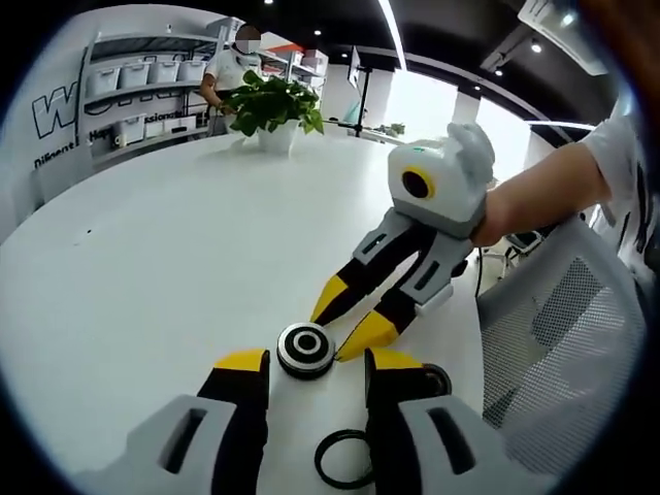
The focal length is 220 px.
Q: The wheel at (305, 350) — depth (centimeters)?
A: Estimated at 14.1cm.
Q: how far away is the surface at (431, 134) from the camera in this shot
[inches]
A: It's about 157.0in away.
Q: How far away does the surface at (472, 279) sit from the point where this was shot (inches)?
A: I'd estimate 10.9in.
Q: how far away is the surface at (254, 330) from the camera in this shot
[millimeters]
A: It's roughly 168mm from the lens.
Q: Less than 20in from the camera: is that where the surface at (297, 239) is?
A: Yes
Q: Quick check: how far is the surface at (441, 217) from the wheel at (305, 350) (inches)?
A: It's about 5.3in.
